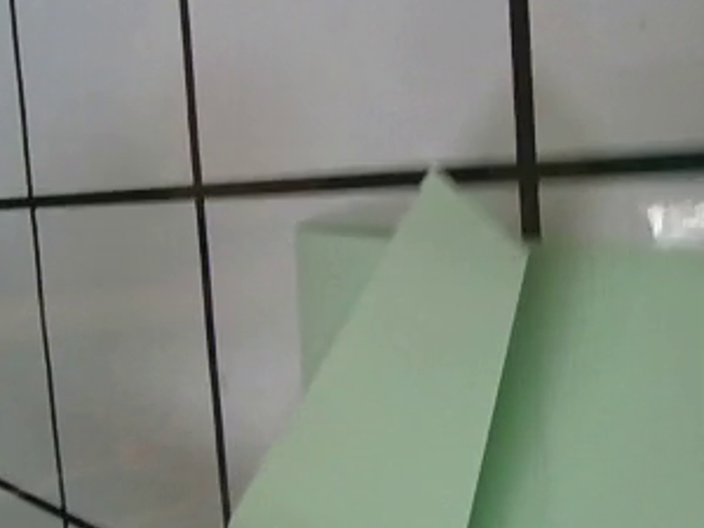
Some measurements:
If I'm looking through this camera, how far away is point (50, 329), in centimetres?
30 centimetres
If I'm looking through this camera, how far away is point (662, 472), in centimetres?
13 centimetres
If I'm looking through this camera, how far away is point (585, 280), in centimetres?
14 centimetres
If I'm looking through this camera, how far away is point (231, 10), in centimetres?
20 centimetres
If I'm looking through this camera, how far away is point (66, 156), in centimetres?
28 centimetres
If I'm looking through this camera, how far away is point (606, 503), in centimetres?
14 centimetres
